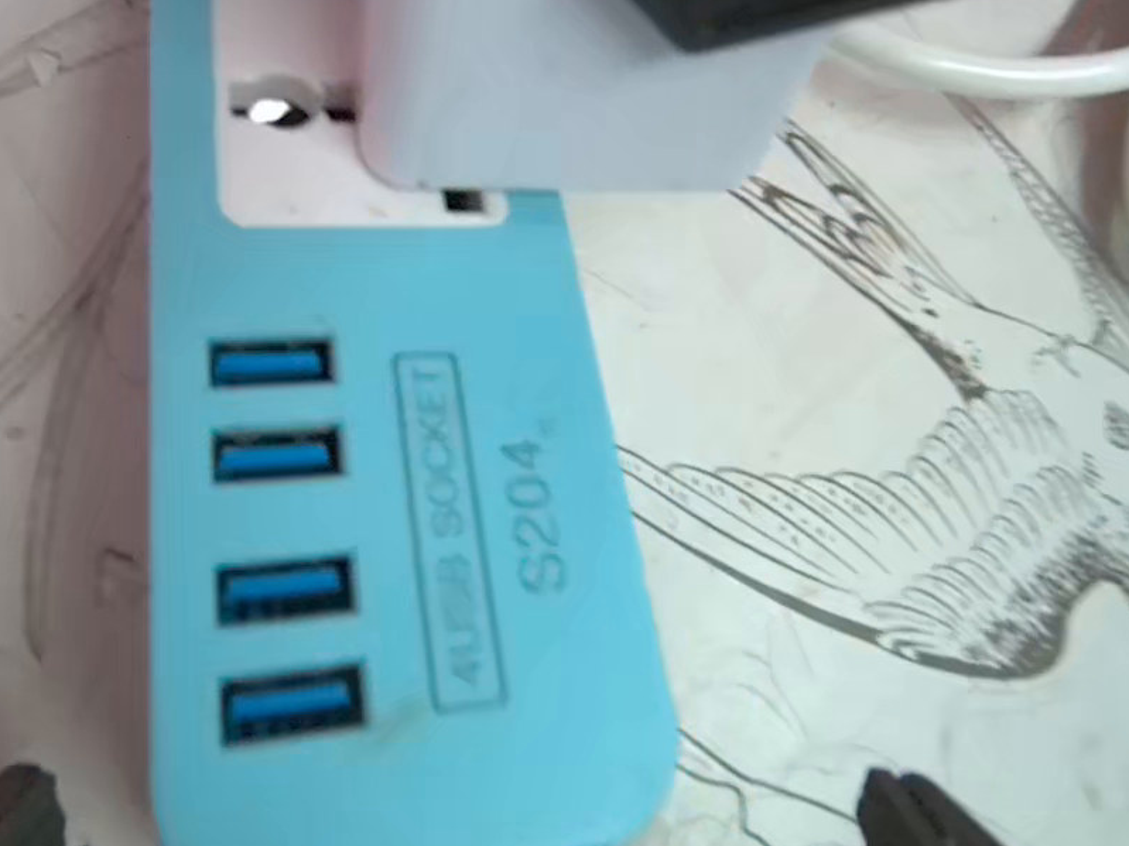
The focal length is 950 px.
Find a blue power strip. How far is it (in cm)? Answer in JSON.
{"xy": [407, 675], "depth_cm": 9.4}
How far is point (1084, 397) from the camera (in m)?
0.18
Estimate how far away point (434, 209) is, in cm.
11.6
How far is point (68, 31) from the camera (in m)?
0.15
